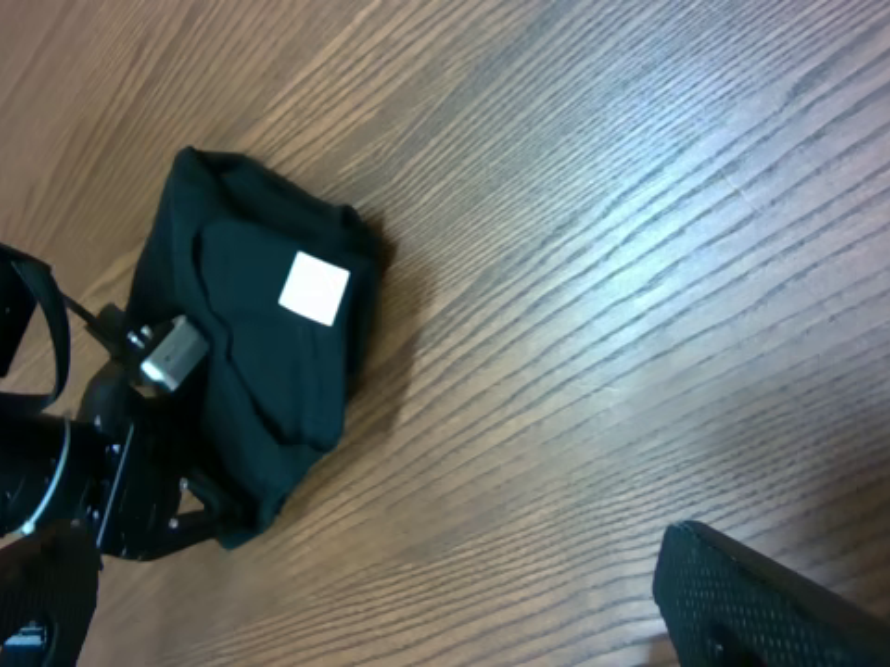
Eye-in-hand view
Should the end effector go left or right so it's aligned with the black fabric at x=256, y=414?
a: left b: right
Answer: a
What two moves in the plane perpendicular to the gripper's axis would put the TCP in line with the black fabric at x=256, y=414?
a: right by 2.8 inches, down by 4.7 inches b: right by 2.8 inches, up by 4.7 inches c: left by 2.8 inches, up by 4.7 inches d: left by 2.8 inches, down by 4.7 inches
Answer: d
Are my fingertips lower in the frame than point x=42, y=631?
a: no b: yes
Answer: a
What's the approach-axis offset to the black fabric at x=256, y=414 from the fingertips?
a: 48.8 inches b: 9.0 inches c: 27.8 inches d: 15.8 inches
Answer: b
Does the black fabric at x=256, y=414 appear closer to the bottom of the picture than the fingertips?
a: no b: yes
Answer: a
